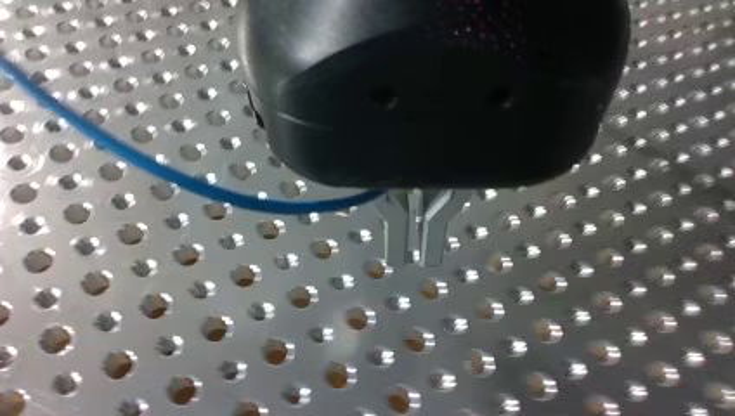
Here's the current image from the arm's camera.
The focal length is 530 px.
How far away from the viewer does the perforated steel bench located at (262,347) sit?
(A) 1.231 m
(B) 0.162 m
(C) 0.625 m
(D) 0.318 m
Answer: B
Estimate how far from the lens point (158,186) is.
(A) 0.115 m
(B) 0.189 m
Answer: B
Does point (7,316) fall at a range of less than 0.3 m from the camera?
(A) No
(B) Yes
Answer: B
